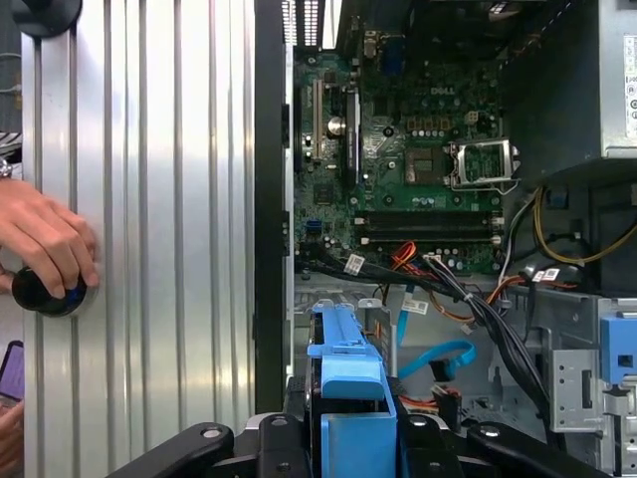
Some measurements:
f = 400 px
what is distance between pixel [583, 291] and pixel [118, 229]
(in metres)
Estimated: 0.510 m.
Which sits closer to the camera, pixel [549, 424] or pixel [151, 100], in this frame?
Pixel [549, 424] sits closer.
How far off is pixel [456, 81] from whoever took this picture, in metres?
Estimated at 0.438 m.
For this image, determine the depth of pixel [601, 137]. (in metres)
That's 0.297 m.
Compute the depth of pixel [583, 291] in camera coordinates. (in metres)
It's 0.411 m away.
Work out how far pixel [585, 188] is from pixel [456, 81]. (in metres)
Best guess: 0.193 m.
pixel [118, 229] further than 0.7 m from cam
Answer yes or no.
no
How far away from the viewer does pixel [585, 188] sit, in metres?
Roughly 0.447 m.
